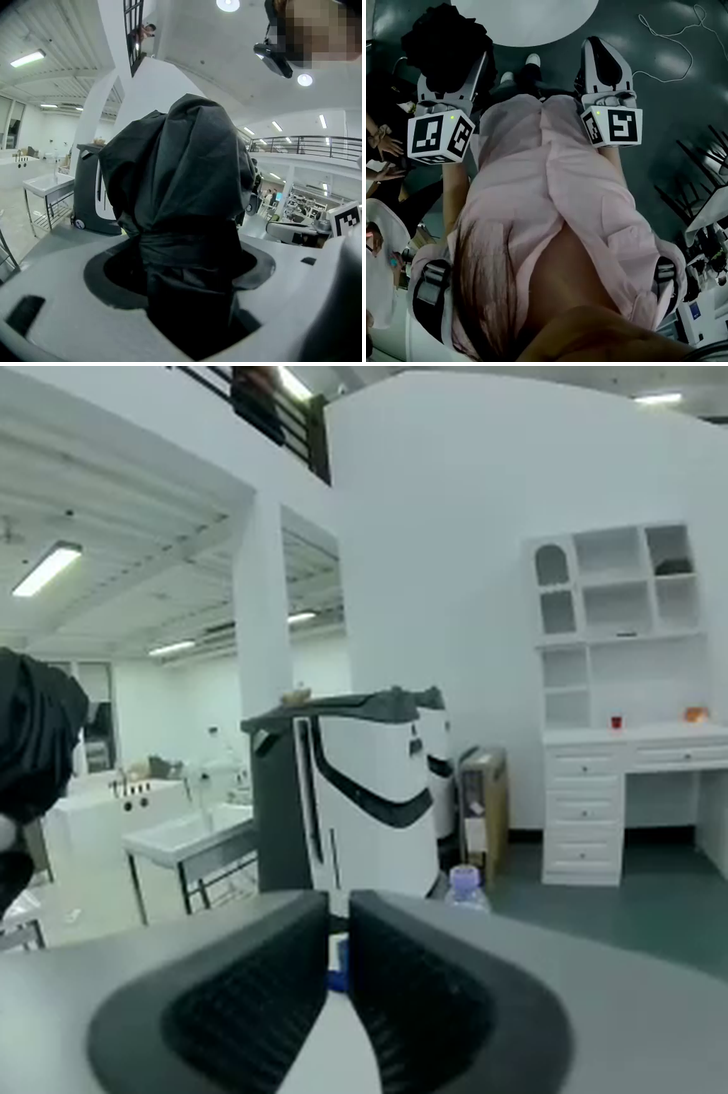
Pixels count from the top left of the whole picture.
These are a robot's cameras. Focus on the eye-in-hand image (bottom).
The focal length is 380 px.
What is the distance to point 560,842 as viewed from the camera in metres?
1.824

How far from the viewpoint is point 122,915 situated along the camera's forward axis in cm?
214.7

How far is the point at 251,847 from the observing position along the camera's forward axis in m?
1.878

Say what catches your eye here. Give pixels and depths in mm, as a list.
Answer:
- white-and-black machine [362, 779]: 1346 mm

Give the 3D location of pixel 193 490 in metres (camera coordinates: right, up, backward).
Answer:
(-1.158, 1.635, -2.190)

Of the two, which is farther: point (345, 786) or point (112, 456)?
point (112, 456)

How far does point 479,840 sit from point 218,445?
8.304ft

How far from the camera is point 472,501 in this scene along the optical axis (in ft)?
7.587

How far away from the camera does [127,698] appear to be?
17.712ft

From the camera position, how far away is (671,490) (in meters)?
1.770

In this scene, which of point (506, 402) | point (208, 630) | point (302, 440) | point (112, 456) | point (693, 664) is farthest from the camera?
point (208, 630)

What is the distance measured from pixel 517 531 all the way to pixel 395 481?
39.27 inches

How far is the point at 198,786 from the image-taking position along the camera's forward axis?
6122mm

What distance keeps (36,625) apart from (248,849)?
15.356ft

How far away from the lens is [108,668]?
531.5 centimetres

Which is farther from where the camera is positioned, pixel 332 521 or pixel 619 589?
pixel 332 521

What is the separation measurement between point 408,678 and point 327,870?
161.6 centimetres

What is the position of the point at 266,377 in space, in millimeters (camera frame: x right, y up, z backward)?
(-713, 2709, -2208)
